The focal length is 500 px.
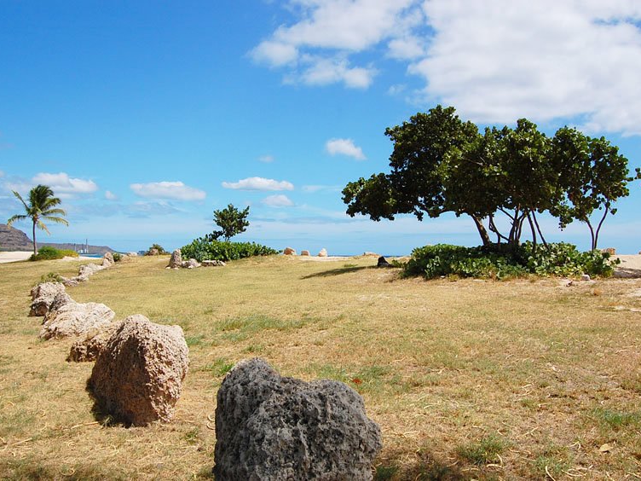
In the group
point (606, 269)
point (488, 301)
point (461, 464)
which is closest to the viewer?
point (461, 464)

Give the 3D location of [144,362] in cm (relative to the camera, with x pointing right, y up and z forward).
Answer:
(-178, -123, 509)

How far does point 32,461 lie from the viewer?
4.33 meters

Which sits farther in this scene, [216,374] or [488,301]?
[488,301]

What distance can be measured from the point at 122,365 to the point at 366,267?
16.0 meters

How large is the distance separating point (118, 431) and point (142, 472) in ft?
3.60

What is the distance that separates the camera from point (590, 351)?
21.4ft

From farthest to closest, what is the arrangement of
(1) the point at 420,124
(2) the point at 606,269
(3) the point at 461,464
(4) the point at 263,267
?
(4) the point at 263,267 → (1) the point at 420,124 → (2) the point at 606,269 → (3) the point at 461,464

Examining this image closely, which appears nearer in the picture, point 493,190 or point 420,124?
point 493,190

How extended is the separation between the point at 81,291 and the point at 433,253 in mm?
11752

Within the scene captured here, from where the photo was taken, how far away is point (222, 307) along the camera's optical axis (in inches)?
450

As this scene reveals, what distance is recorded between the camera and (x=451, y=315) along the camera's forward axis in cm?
907

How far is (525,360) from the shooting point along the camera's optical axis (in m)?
6.30

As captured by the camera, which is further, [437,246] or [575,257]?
[437,246]

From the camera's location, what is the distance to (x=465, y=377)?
5811mm

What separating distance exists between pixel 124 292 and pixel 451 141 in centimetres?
1305

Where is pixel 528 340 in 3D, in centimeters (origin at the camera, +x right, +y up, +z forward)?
(300, -145, 716)

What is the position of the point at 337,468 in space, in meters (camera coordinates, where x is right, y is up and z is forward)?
(0.10, -1.34, 2.92)

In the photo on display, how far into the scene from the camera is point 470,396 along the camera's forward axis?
5.23 meters

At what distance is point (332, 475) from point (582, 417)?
2920 mm

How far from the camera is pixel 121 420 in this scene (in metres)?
5.24

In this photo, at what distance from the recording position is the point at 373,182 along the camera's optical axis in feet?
65.4

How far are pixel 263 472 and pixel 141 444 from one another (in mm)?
2285
